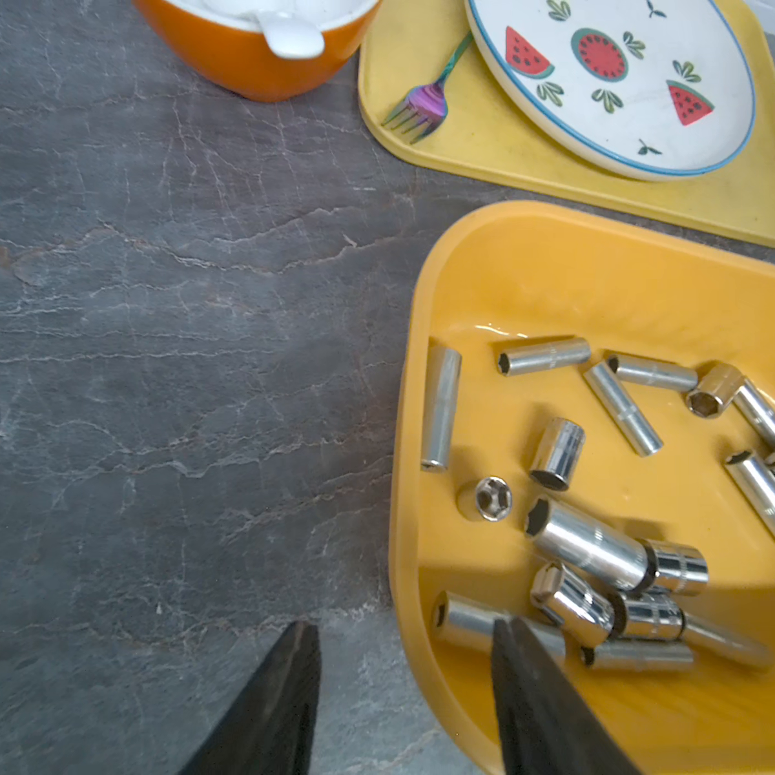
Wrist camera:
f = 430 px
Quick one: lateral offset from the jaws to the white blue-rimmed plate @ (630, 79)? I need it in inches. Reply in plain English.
The left-right offset of the white blue-rimmed plate @ (630, 79) with respect to the end effector is 5.8 inches to the right.
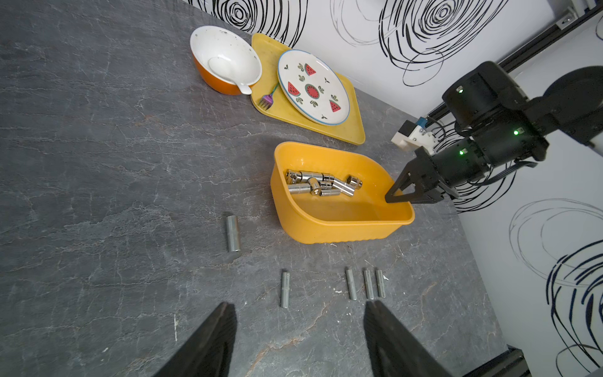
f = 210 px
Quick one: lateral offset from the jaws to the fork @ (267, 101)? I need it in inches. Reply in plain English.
The left-right offset of the fork @ (267, 101) with respect to the end effector is 2.6 inches to the left.
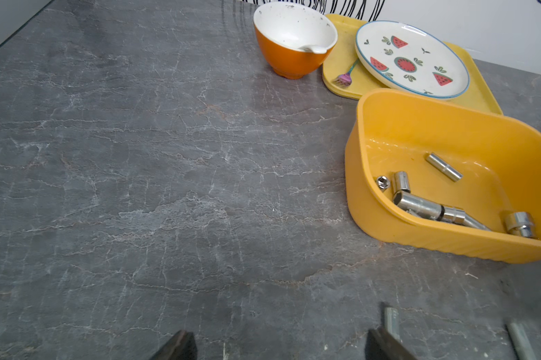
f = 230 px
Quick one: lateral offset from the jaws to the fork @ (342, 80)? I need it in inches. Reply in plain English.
The left-right offset of the fork @ (342, 80) with respect to the end effector is 3.8 inches to the right.
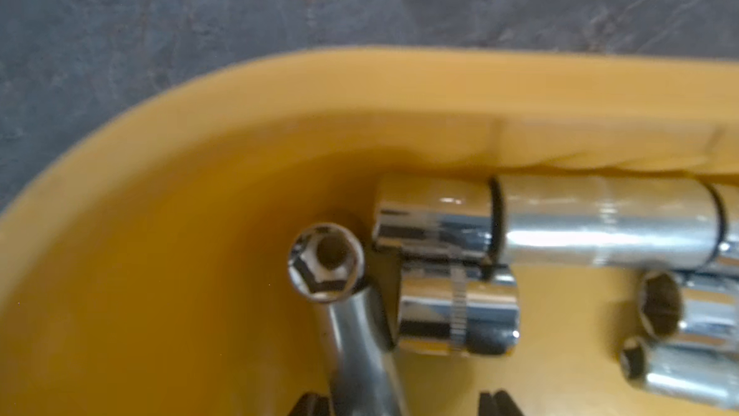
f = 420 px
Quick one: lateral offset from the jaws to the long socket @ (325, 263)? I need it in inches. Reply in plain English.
The left-right offset of the long socket @ (325, 263) with respect to the end effector is 0.6 inches to the left.
